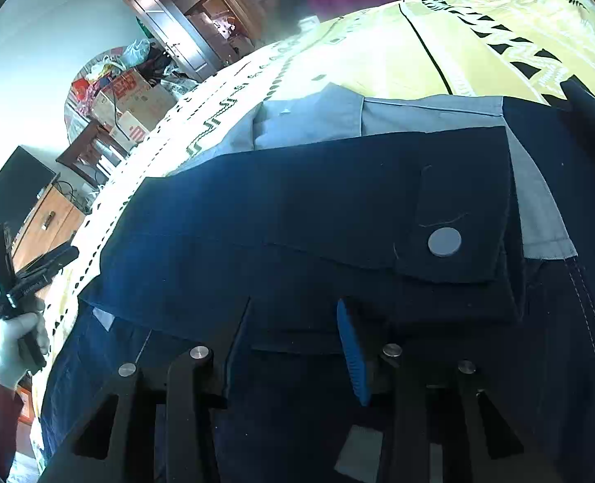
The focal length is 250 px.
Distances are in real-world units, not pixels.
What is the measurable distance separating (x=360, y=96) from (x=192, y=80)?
213.4 cm

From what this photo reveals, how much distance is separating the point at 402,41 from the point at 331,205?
0.35m

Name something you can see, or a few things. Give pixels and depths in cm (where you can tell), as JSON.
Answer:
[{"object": "navy garment", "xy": [300, 221], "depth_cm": 15.6}, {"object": "wooden cabinet", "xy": [49, 229]}, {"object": "dark screen", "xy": [8, 188]}, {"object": "grey button", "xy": [443, 242], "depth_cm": 10.9}, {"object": "yellow patterned bedspread", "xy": [382, 49], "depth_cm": 28.4}]

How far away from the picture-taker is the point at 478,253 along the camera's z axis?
0.10 metres

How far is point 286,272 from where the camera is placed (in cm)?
14.2

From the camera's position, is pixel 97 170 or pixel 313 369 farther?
pixel 97 170

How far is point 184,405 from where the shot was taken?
0.05m

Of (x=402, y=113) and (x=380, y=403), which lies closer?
(x=380, y=403)

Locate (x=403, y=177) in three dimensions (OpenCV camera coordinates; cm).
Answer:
(6.4, -3.8, 14.0)

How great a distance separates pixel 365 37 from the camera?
362 mm

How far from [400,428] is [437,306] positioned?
7.0 cm

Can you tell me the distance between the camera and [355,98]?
7.99 inches

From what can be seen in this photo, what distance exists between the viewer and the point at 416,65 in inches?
8.47

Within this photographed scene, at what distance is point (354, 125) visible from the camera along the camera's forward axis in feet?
0.60

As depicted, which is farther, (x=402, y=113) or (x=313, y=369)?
(x=402, y=113)

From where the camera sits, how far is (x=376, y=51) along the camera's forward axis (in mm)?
289

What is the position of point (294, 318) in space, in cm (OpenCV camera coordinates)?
(-0.2, 3.9, 12.6)

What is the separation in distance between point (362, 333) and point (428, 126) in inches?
5.81
